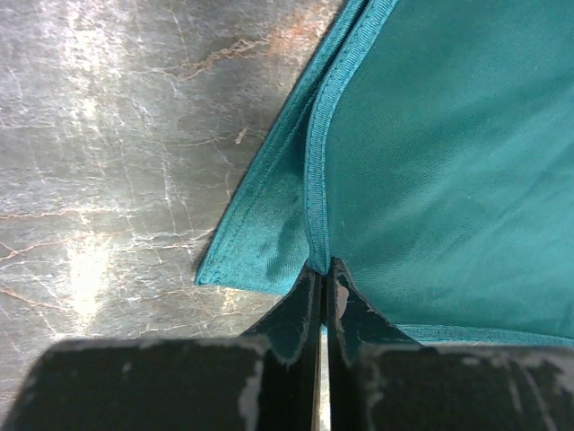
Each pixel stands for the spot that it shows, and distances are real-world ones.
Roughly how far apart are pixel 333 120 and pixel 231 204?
5.0cm

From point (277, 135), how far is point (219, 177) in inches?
1.04

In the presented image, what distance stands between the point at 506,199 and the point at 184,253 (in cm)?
15.6

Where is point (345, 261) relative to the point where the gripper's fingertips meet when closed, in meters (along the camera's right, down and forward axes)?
(0.014, 0.003, 0.037)

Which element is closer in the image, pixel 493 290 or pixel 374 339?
pixel 374 339

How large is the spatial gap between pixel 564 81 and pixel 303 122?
111 mm

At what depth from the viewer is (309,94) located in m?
0.130

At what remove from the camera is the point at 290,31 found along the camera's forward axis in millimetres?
116

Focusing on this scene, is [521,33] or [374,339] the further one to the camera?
[521,33]

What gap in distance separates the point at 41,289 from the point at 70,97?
8.5 centimetres

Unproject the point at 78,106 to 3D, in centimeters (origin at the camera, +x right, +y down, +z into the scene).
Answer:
(-6.0, -3.2, 11.9)

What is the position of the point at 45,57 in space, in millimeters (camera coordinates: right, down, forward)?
(-63, -42, 110)

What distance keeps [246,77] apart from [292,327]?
0.079 m

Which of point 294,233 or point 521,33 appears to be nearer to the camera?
point 521,33

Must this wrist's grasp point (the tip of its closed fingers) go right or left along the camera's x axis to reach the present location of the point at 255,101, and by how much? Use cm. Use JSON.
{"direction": "left", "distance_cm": 2.5}

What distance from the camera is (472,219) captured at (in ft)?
0.618

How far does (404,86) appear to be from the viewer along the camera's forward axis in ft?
0.444

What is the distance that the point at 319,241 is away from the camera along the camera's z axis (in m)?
0.147

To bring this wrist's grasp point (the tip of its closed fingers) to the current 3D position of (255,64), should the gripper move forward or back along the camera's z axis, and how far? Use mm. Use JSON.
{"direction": "back", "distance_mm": 28}

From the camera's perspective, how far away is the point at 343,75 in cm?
12.7

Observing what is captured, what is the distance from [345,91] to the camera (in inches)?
5.21

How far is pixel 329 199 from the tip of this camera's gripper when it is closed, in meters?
0.028

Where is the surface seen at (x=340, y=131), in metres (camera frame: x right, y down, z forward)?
(0.020, -0.031, 0.142)

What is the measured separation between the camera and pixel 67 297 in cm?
16.9

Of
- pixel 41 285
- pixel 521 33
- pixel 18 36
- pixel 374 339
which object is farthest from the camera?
pixel 41 285

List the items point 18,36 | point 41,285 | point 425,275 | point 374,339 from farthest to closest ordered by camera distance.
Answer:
point 425,275
point 41,285
point 18,36
point 374,339

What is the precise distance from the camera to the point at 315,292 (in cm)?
10.6
